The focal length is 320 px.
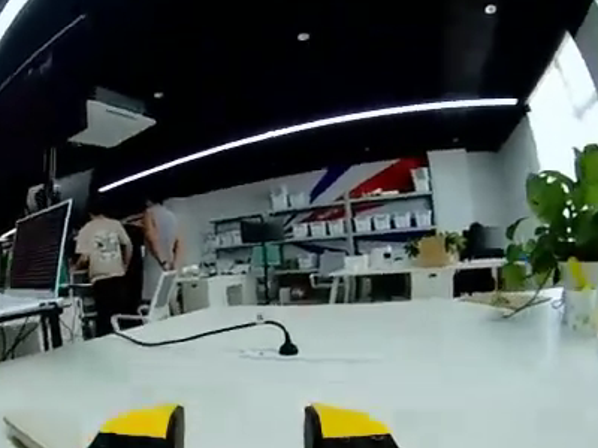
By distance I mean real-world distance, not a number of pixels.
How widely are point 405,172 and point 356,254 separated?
1614mm

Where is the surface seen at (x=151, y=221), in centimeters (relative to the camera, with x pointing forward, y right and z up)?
(285.4, -142.8, 4.7)

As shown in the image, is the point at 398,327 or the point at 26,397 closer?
the point at 26,397

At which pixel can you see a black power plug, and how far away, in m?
[284, 347], 0.541 m

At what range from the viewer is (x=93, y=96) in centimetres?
229.4

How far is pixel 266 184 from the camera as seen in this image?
5581 mm

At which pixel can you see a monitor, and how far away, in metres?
(42,250), 0.599 metres

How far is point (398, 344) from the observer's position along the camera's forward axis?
552 millimetres

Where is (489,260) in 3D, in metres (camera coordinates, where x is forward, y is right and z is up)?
(2.625, 1.848, -0.279)

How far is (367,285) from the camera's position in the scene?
389.0cm

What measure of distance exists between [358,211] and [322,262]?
1.015m

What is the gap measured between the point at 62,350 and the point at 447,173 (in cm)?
524.7

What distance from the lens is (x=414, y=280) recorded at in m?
2.670

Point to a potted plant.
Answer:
(583, 226)

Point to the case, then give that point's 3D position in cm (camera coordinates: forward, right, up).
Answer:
(39, 442), at (15.9, -22.9, -19.6)

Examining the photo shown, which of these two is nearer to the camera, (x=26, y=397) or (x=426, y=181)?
(x=26, y=397)

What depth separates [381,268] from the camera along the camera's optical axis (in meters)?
2.959

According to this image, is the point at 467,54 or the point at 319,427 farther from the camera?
the point at 467,54

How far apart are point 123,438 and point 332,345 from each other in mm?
562

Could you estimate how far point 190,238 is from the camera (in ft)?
18.927

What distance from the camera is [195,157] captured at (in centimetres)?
432.4
